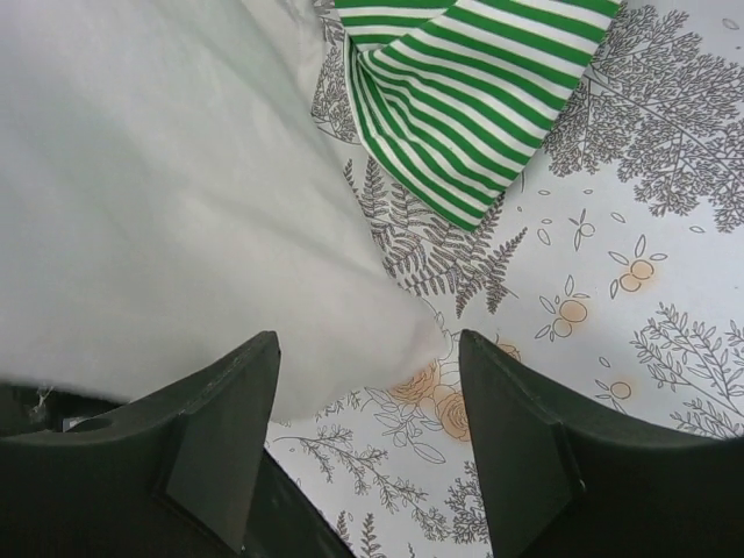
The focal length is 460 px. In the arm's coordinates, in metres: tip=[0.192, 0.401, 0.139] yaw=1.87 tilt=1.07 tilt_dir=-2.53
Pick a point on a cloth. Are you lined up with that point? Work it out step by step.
Cloth: pixel (460, 84)
Spot straight below the gripper: (477, 341)
Offset right in the picture: about 0.009 m, ignoring height (the point only appears left of the landing spot because of the viewpoint)
Offset up in the picture: about 0.127 m
Picture right, in the arm's axes = (cos(yaw), sin(yaw)) = (cos(1.87), sin(1.87)) = (-0.295, 0.956)
Picture up, in the arm's axes = (-sin(yaw), cos(yaw)) = (-0.956, -0.295)
Move = offset right * picture right + offset up * picture up = 0.009 * (-0.295, 0.956) + 0.127 * (-0.956, -0.295) = (-0.124, -0.029) m
Goal = tip + move = (0.192, 0.401) + (-0.124, -0.029) = (0.068, 0.372) m
Length of the move = sqrt((-0.124)^2 + (-0.029)^2) = 0.127 m
Lined up (within 0.02 m)? 0.127 >= 0.02, so no
